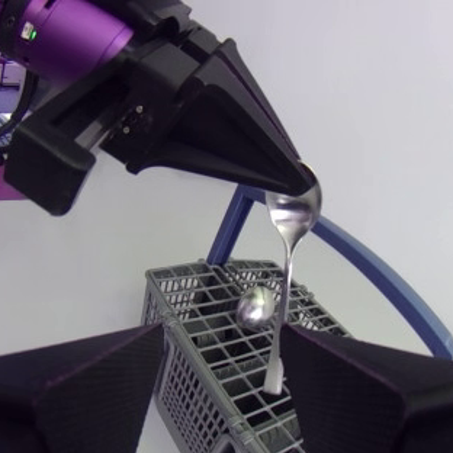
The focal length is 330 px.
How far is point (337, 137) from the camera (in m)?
0.755
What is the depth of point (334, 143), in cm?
76.2
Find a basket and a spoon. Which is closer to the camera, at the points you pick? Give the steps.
Basket: pixel (231, 423), depth ≈ 17.3 cm
Spoon: pixel (257, 302), depth ≈ 24.5 cm
Depths: 17.3 < 24.5
Closer to the camera: basket
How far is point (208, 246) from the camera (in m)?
0.604
